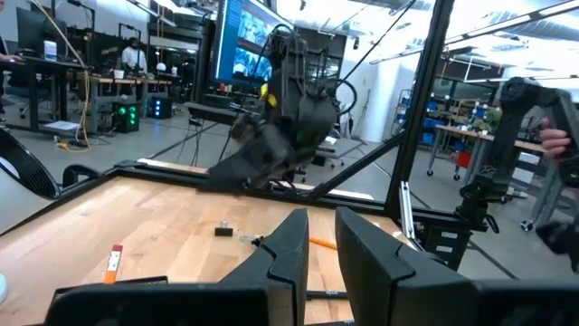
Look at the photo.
the spot at (350, 260) depth (from camera) (m) = 0.08
the spot at (476, 209) depth (from camera) (m) = 0.80
the spot at (394, 171) depth (from camera) (m) = 0.77
the spot at (182, 30) depth (from camera) (m) = 5.11
the spot at (169, 21) depth (from camera) (m) = 5.03
the spot at (251, 83) depth (from camera) (m) = 1.50
the spot at (130, 14) observed depth (m) = 4.72
the spot at (182, 30) to the spot at (251, 83) dist (m) = 4.45
